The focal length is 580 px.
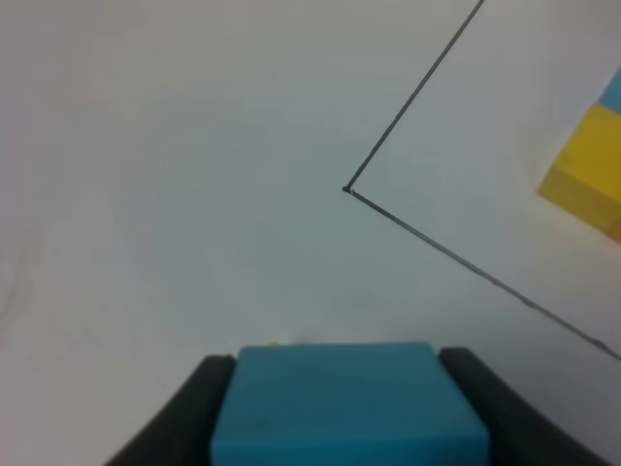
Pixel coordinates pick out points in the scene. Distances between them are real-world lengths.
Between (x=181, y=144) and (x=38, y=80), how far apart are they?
0.13 meters

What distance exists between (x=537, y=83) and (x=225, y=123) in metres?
0.19

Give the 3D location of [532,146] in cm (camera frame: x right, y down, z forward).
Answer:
(12.4, -5.0, 32.7)

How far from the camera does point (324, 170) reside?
0.34 metres

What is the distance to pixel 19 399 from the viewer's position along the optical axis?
33.5 cm

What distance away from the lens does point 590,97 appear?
0.33 meters

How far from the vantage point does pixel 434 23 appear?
365mm

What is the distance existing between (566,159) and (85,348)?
0.28m

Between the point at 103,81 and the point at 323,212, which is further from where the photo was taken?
the point at 103,81

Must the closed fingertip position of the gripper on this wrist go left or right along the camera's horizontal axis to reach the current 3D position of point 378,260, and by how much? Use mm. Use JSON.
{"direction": "right", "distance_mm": 34}

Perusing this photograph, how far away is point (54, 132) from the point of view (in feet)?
1.28

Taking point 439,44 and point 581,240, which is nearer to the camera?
point 581,240

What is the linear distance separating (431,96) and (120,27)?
22.1cm

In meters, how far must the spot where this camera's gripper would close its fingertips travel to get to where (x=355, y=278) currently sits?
0.20

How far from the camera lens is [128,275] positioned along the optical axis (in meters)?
0.35

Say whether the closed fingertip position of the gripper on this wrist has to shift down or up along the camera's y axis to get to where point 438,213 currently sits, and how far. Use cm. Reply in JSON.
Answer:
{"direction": "up", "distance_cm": 4.4}

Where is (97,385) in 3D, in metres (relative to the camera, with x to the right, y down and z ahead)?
(-0.038, 0.027, 0.105)

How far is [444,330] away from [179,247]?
0.521ft

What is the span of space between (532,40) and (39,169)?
1.041 ft

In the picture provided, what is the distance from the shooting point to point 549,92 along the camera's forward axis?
335 millimetres

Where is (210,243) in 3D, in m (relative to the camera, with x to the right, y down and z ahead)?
(-0.058, 0.004, 0.343)

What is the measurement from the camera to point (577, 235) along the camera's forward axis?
1.005ft

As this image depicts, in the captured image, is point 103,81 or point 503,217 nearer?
point 503,217

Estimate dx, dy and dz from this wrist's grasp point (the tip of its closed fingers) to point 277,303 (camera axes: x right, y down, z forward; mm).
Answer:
(-22, 6, 205)

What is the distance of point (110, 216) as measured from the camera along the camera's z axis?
0.36 metres
